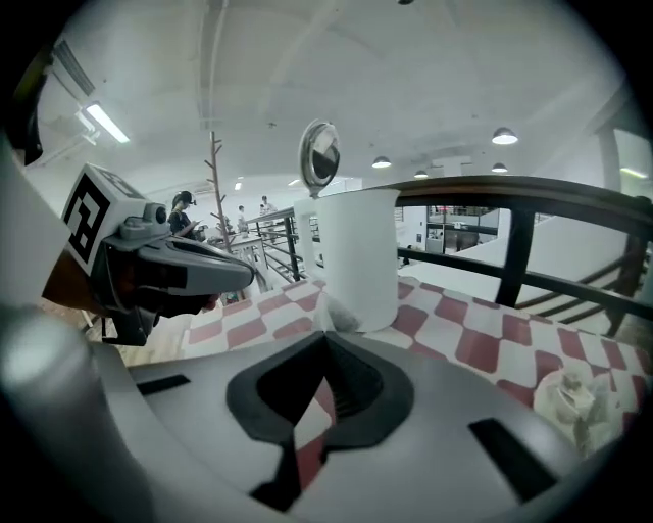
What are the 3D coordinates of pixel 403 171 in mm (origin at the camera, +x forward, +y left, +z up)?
(5493, -3107, 3569)

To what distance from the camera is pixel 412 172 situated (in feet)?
17.34

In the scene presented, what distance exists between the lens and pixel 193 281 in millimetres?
101

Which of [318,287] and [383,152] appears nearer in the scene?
[318,287]

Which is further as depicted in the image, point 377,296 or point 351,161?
point 351,161

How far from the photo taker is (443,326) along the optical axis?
230 millimetres

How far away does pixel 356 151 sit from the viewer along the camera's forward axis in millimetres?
4380

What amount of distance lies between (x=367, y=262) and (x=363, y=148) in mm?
5503

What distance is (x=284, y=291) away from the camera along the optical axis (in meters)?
0.45

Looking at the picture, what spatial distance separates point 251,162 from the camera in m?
3.65

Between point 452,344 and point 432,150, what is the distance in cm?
655.9

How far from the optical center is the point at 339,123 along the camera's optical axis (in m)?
3.27

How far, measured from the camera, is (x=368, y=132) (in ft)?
11.93

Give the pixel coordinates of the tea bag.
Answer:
(580, 393)

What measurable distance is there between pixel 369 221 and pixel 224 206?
6.26 meters

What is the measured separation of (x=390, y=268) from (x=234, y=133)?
4584mm

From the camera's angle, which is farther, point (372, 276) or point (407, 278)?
point (407, 278)

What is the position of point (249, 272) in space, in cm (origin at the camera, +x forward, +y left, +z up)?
(14.1, 7.8, -1.5)
